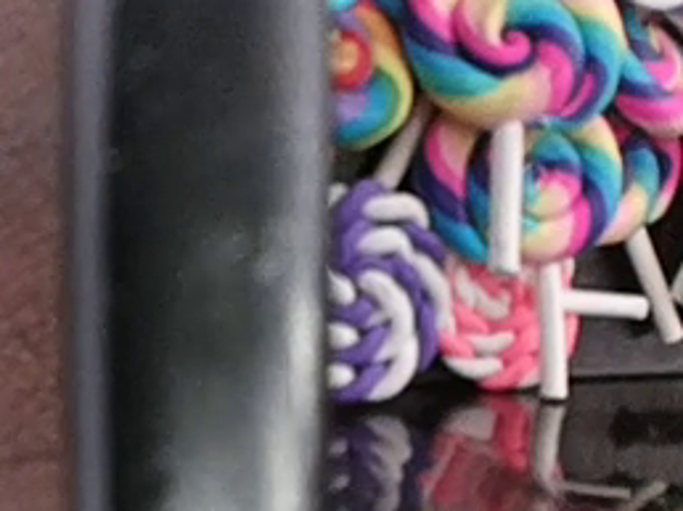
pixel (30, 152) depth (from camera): 12.6 centimeters
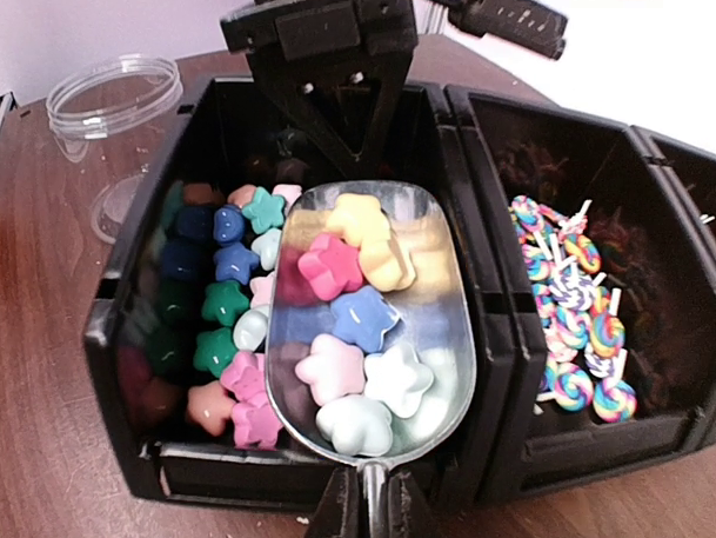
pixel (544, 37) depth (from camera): 14.3 centimeters
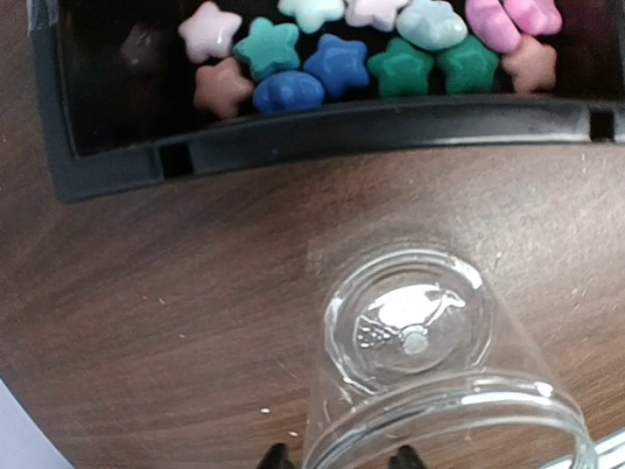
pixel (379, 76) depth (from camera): 12.7 centimeters
